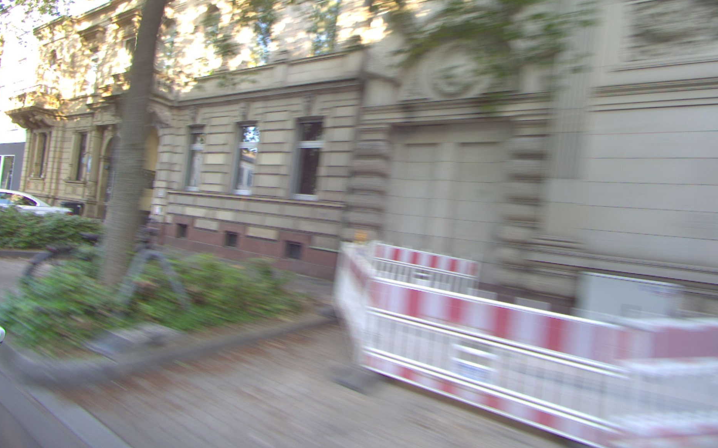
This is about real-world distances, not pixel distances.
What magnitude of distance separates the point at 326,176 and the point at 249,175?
177 inches

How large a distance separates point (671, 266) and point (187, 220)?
12.6 meters

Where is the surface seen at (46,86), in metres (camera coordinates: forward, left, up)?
(20.49, 16.56, 6.99)

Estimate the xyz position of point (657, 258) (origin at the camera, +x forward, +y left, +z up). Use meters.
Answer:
(6.03, -4.77, -0.53)

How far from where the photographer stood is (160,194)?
13.5 metres

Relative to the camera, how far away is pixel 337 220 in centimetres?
941

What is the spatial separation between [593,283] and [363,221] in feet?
15.6

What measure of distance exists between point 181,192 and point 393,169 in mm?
7846

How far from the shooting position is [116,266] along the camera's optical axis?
4.17 meters

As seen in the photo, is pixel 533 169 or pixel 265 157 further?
pixel 265 157

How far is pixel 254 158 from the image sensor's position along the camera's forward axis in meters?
13.2

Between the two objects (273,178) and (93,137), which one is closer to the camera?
(273,178)

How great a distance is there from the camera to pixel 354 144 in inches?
371

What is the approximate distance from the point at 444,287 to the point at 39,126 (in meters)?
25.0

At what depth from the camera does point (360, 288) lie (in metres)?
4.54

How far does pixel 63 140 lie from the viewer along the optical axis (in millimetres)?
18882

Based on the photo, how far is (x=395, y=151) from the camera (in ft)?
29.6

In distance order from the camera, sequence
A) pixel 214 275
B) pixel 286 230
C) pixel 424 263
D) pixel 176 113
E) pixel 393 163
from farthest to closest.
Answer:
pixel 176 113
pixel 286 230
pixel 393 163
pixel 424 263
pixel 214 275

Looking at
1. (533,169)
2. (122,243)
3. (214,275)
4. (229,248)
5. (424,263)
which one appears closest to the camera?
(122,243)

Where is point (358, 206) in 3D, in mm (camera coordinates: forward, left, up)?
(9026, 23, 394)

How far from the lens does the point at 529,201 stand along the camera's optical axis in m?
7.08

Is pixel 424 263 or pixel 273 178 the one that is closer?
pixel 424 263

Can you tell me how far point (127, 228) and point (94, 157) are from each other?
15240 millimetres
